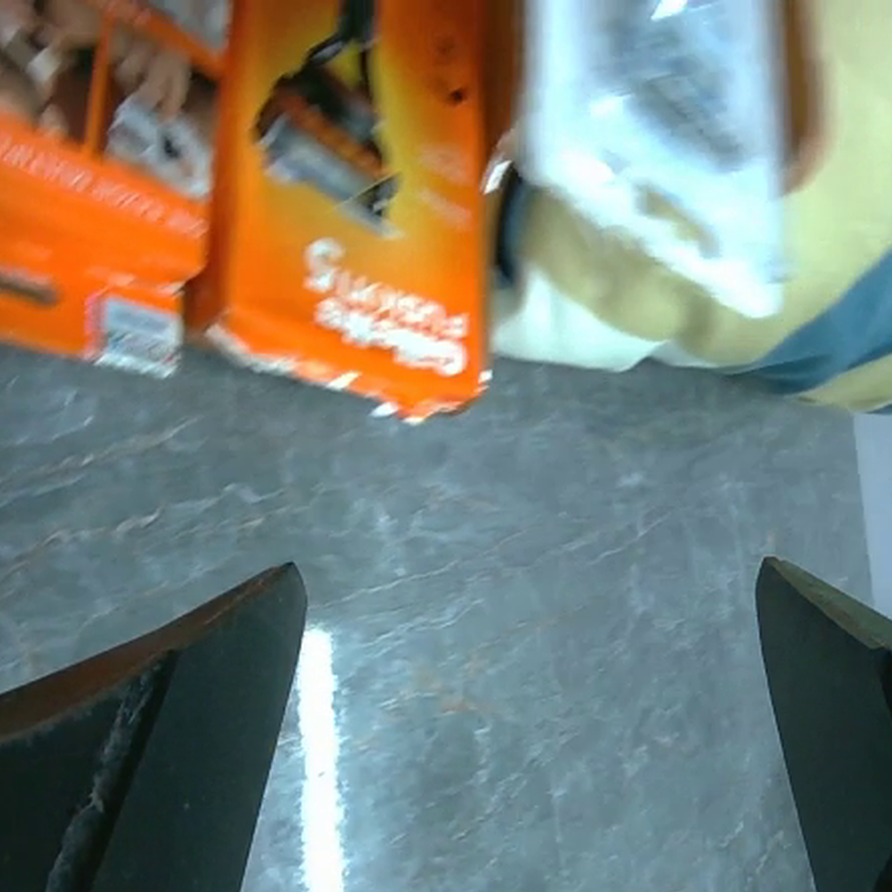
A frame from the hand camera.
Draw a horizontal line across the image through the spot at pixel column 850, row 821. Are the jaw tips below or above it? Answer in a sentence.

In the image, the jaw tips are above the spot at pixel column 850, row 821.

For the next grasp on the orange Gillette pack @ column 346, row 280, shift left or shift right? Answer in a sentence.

Measured against the claw, the orange Gillette pack @ column 346, row 280 lies left.

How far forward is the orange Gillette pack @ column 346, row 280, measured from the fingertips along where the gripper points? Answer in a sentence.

Along the gripper's pointing direction, the orange Gillette pack @ column 346, row 280 lies ahead of the fingertips by 5.1 inches.

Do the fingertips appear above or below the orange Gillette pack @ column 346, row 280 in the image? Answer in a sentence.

In the image, the fingertips are below the orange Gillette pack @ column 346, row 280.

